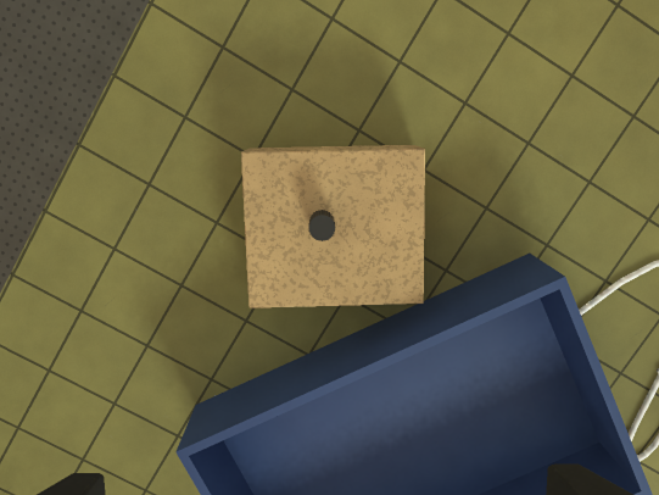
How far off is point (640, 10) from whoever took this picture (cm)?
43.1
Let me know the depth of the box @ (362, 215). (Unit: cm)
40.6
The cap @ (322, 226) and the bin @ (419, 421): which of them is farther from the lens?
bin
